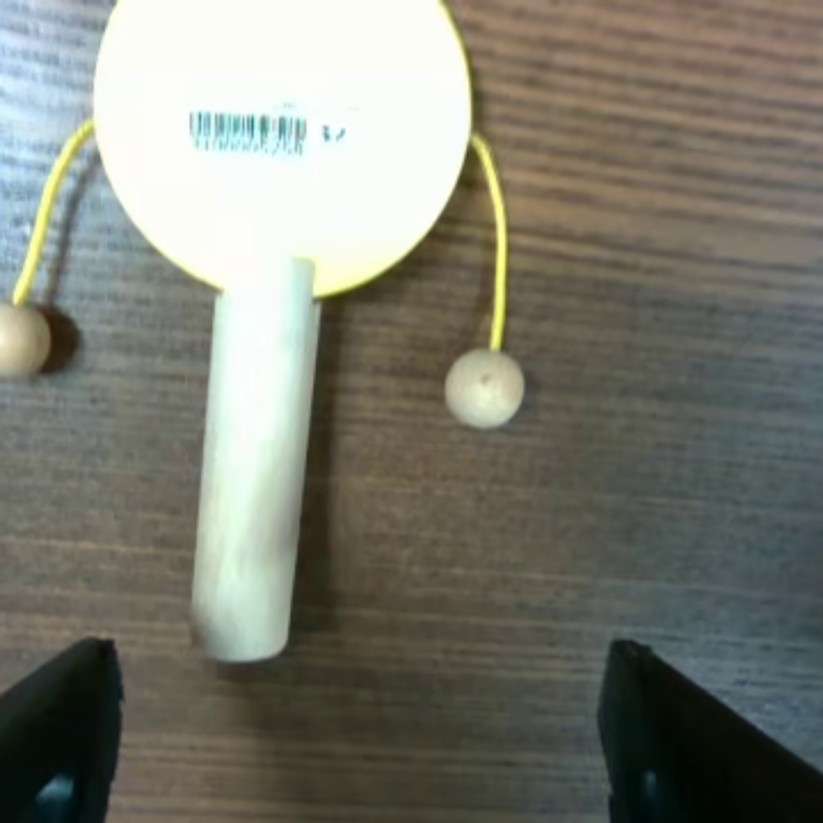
Suppose the ball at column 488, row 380 is to be moved into the disc's column of the photo. Is the needed shift toward the left?
Answer: yes
Would the horizontal pixel coordinate of the centre be smaller than that of the disc?
Answer: no
